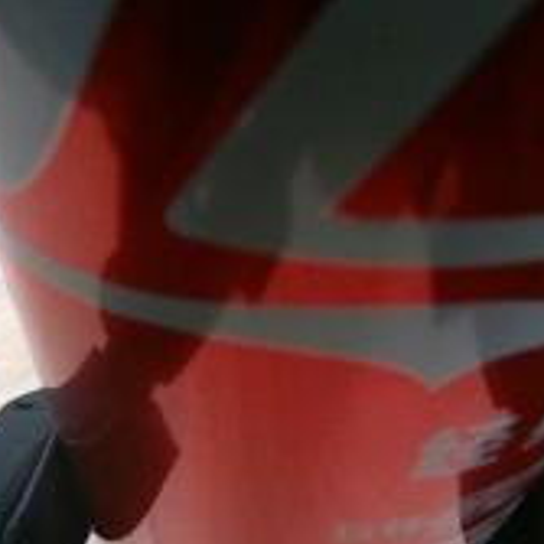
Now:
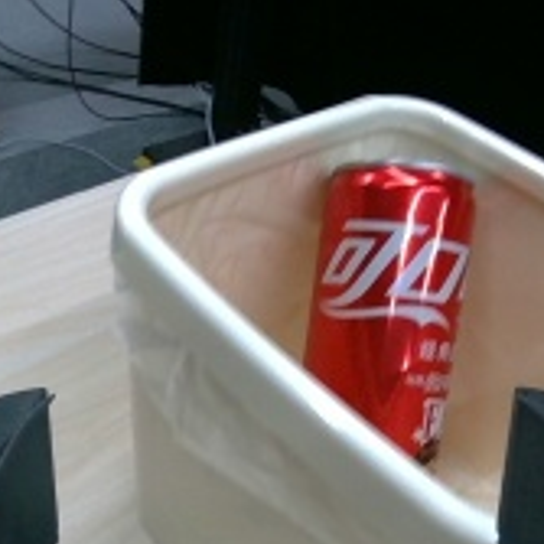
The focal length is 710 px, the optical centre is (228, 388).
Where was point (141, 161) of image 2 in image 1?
hidden
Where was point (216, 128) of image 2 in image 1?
hidden
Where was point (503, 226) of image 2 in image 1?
hidden
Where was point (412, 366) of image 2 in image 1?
hidden
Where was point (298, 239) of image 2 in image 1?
hidden
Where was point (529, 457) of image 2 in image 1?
on the gripper
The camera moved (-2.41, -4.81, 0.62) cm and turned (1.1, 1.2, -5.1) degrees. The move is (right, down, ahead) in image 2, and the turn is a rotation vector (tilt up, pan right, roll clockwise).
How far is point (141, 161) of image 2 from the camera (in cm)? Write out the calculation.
In image 1: hidden, so can't triangulate
Depth by eye ≈ 166.5 cm
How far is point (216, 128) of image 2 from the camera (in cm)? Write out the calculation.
In image 1: hidden, so can't triangulate
Depth by eye ≈ 159.4 cm
